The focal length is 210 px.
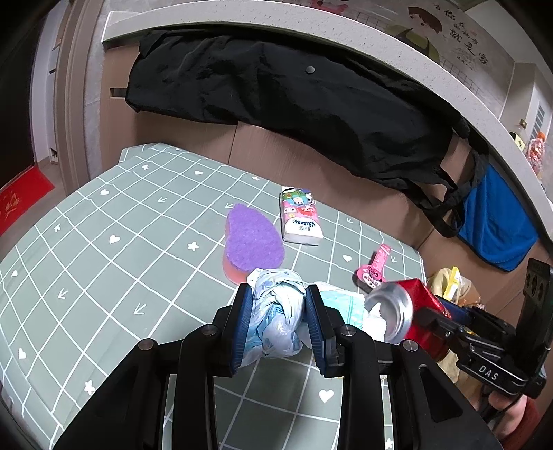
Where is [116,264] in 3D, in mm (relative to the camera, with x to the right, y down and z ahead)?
(-175, 34, 183)

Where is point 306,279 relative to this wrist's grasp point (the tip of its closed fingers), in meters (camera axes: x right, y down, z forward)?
(0.036, 0.021, 0.123)

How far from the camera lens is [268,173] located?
1.300 feet

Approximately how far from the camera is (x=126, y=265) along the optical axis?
0.614ft

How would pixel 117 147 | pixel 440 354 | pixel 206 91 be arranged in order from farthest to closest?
pixel 117 147
pixel 206 91
pixel 440 354

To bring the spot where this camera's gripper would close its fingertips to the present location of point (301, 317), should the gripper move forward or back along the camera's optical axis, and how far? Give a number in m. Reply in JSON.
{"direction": "back", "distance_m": 0.019}

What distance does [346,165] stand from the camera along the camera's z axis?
1.057 feet

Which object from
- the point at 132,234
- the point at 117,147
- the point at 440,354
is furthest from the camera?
the point at 117,147

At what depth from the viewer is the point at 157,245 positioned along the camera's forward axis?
8.73 inches

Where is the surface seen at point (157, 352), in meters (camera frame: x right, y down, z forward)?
(-0.046, 0.046, 0.064)

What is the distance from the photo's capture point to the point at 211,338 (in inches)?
2.78

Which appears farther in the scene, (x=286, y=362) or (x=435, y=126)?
(x=435, y=126)

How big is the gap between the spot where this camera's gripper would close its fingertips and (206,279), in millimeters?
111

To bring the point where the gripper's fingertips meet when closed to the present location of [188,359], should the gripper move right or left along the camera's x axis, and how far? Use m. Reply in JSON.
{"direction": "left", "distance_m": 0.030}

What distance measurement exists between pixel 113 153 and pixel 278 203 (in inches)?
21.76

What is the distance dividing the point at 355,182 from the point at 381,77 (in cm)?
19.5

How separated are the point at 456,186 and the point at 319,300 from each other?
13.47 inches

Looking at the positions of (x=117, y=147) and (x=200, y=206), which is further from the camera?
(x=117, y=147)

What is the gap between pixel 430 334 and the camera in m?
0.14

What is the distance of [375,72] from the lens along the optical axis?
22.6cm

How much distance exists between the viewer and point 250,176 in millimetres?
386

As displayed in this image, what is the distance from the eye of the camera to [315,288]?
0.376ft

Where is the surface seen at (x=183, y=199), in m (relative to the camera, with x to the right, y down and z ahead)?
(-0.139, -0.050, 0.291)

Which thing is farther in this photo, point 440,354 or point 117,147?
point 117,147

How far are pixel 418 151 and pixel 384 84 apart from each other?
12.1 centimetres

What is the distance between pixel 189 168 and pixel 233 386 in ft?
1.14

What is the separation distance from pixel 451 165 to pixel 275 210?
335 mm
